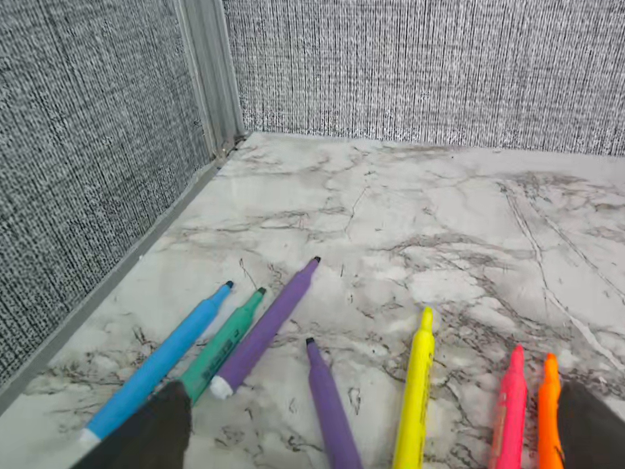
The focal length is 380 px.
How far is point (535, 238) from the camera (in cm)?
35.4
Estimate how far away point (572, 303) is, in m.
0.29
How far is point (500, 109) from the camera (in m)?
0.52
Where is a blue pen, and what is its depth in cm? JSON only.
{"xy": [177, 349], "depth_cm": 24.8}
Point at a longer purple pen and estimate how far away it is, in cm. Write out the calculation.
Pixel: (245, 358)
Edge pixels: (216, 396), (319, 258)
Apparent span = sqrt((319 - 216)^2 + (396 - 258)^2) = 172 px
Physical span: about 11.7 cm
Distance from the camera = focal length * physical span / apparent span = 380 * 11.7 / 172 = 25.8 cm
